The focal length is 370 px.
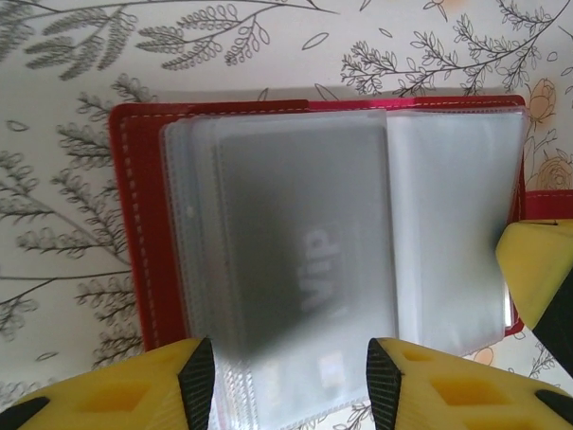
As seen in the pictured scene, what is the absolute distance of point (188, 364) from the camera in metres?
0.075

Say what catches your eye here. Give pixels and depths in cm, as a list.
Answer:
- seemingly grey card [299, 248]: 10.8 cm

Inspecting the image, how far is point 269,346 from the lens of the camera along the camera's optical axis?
0.353ft

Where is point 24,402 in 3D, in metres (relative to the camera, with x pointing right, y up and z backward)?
(-0.045, -0.032, -0.062)

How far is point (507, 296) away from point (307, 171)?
11.0 centimetres

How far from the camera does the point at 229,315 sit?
102mm

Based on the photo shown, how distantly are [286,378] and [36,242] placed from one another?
0.079 meters

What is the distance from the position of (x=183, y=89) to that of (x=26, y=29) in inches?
1.52

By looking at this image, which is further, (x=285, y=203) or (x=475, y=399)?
(x=285, y=203)

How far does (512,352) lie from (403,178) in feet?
0.373

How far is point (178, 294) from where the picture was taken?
104mm

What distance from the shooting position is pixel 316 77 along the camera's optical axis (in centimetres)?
12.1

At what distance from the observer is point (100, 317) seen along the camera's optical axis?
10.2cm

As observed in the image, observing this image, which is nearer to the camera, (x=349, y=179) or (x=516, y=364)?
(x=349, y=179)

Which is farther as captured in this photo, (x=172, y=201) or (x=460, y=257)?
(x=460, y=257)

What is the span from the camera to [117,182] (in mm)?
97

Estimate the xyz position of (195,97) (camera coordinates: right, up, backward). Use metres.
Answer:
(-0.026, 0.034, -0.107)

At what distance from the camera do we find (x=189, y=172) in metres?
0.097
